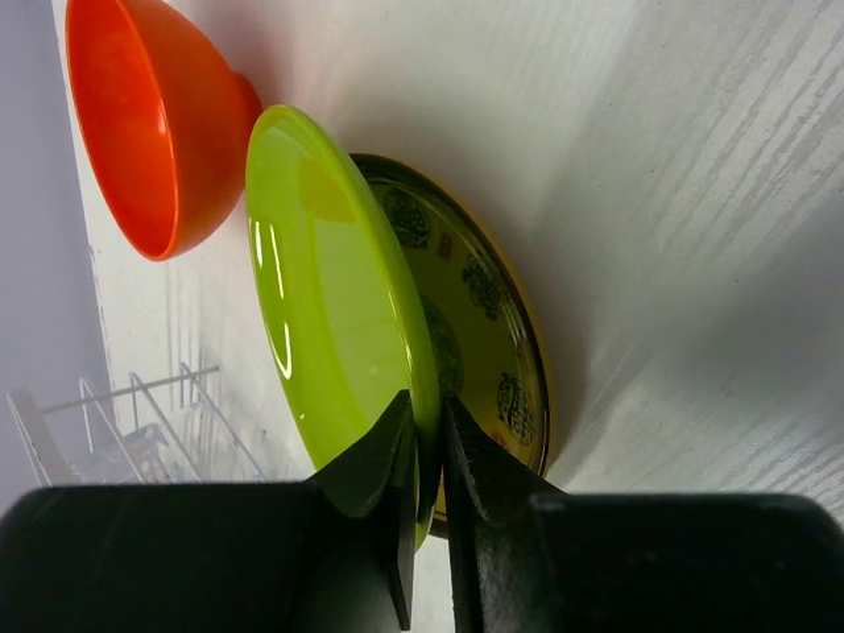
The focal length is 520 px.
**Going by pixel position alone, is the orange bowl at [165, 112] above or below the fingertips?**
In the image, the orange bowl at [165, 112] is above the fingertips.

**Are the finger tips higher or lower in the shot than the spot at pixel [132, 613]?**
In the shot, the finger tips appear higher than the spot at pixel [132, 613].

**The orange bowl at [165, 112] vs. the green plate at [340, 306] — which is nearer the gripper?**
Comparing the orange bowl with the green plate at [340, 306], the fingertips are nearer to the green plate.

